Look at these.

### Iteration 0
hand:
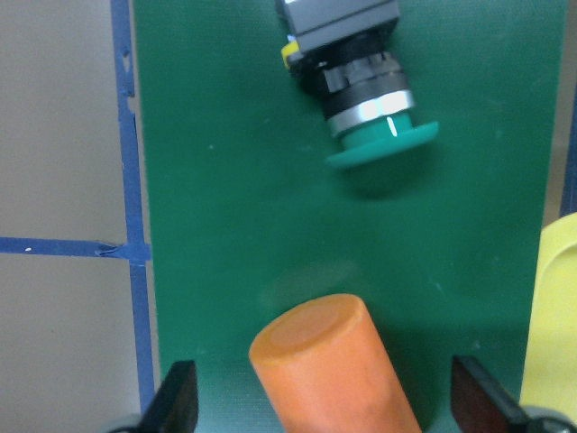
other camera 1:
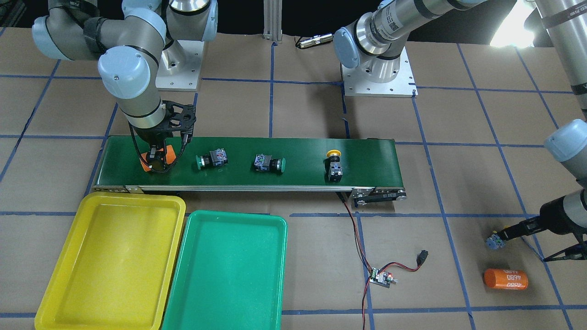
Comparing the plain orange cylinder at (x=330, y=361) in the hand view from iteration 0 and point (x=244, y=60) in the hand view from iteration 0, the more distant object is point (x=244, y=60) in the hand view from iteration 0.
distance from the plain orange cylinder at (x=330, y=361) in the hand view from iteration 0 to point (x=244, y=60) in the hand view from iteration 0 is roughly 10.8 centimetres

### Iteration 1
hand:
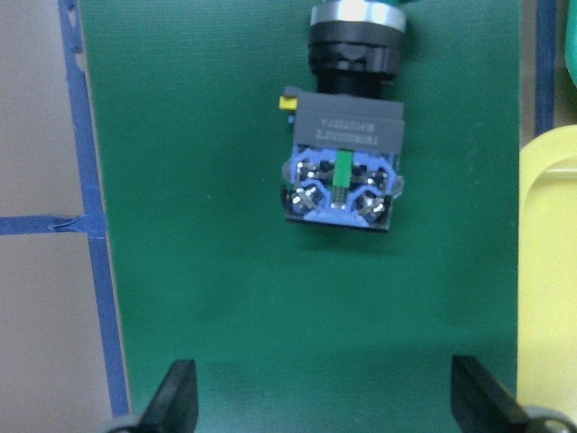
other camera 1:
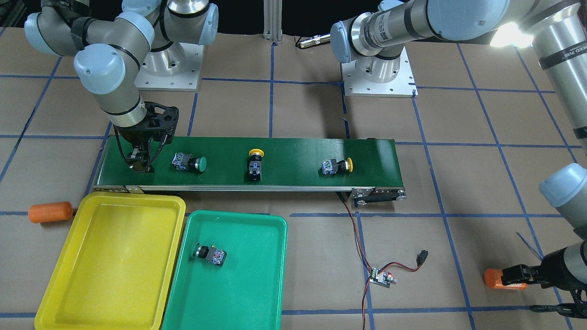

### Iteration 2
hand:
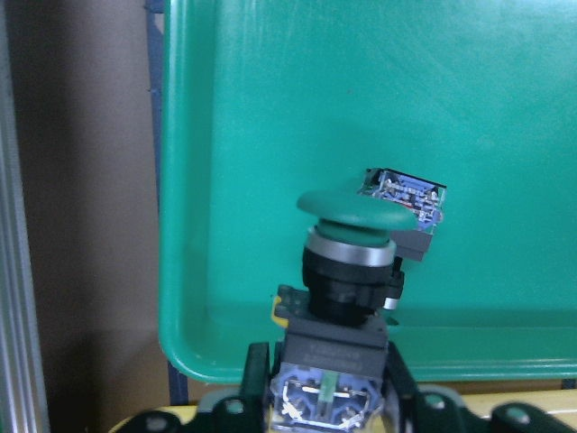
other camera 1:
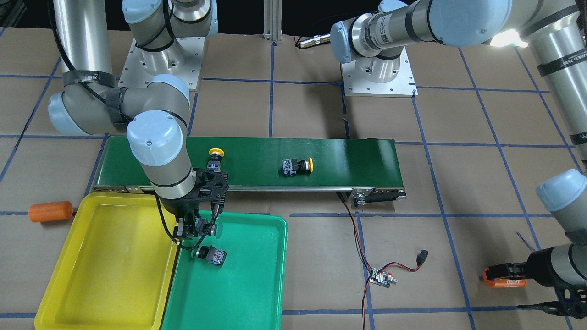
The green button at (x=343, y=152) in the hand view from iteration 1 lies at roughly 12.4 centimetres from the camera.
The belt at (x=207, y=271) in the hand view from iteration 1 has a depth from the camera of 15.4 centimetres.
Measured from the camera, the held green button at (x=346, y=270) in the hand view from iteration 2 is 13.1 centimetres away.
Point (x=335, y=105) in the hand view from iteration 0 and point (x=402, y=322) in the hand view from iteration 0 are 8.9 centimetres apart.
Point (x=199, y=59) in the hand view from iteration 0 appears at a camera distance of 15.2 centimetres.
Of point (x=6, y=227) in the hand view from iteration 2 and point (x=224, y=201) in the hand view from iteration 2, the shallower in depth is point (x=6, y=227) in the hand view from iteration 2.
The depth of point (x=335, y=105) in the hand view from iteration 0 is 13.5 centimetres.
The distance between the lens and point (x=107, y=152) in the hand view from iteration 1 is 14.8 centimetres.
